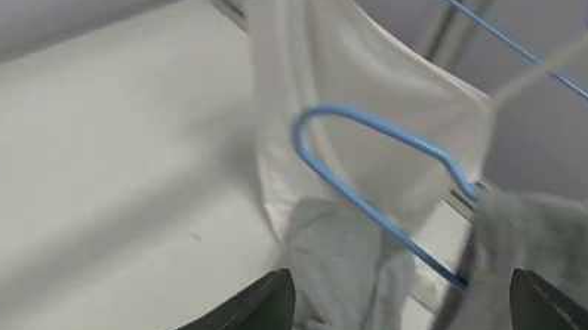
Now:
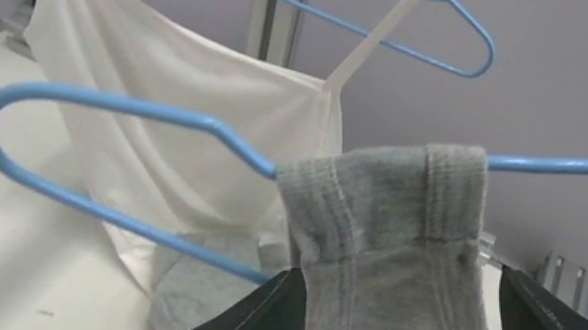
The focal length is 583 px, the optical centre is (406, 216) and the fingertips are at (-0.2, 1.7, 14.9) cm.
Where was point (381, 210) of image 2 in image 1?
[543, 245]
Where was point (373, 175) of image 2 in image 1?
[545, 219]
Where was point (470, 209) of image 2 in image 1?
out of view
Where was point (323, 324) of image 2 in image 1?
[473, 312]
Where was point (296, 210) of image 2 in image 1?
[483, 230]
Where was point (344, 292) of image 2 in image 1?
[496, 295]
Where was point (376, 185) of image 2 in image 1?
[545, 227]
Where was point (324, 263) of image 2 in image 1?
[490, 271]
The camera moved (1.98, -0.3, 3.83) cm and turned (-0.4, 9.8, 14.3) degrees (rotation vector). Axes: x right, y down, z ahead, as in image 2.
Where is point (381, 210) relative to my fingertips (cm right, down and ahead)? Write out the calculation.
Same point in image 1: (543, 245)
Lens distortion: small
Without the rotation = (543, 245) rotated by (0.4, -9.8, -14.3) degrees = (444, 219)
Disparity in x = 444 - 381 = 63 px
Pixels from centre = 444 - 406 = 38 px
Depth = (focal length * move right - pixels from centre * move ahead) / disparity = (583 * 1.98 - 38 * 3.83) / 63 = (1154.34 - 145.54) / 63 = 1008.8 / 63 = 16.0 cm
Right of the camera = (x - centre x) * depth / focal length = (381 - 406) * 16.0 / 583 = -0.7 cm
Down from the camera = (y - centre y) * depth / focal length = (210 - 216) * 16.0 / 583 = -0.2 cm
Offset = (right, down, depth) - fingertips = (-0.7, -0.2, 16.0) - (-0.2, 1.7, 14.9) = (-0.5, -1.9, 1.1) cm
If I closed now, would that point be between the fingertips? no
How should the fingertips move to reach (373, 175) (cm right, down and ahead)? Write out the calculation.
Same point in image 1: (545, 219)
Lens distortion: small
Without the rotation = (545, 219) rotated by (0.4, -9.8, -14.3) degrees = (440, 194)
Disparity in x = 440 - 373 = 67 px
Pixels from centre = 440 - 406 = 34 px
Depth = (focal length * move right - pixels from centre * move ahead) / disparity = (583 * 1.98 - 34 * 3.83) / 67 = (1154.34 - 130.22) / 67 = 1024.12 / 67 = 15.3 cm
Right of the camera = (x - centre x) * depth / focal length = (373 - 406) * 15.3 / 583 = -0.9 cm
Down from the camera = (y - centre y) * depth / focal length = (175 - 216) * 15.3 / 583 = -1.1 cm
Offset = (right, down, depth) - fingertips = (-0.9, -1.1, 15.3) - (-0.2, 1.7, 14.9) = (-0.7, -2.8, 0.4) cm
If I closed now, would that point be between the fingertips? no
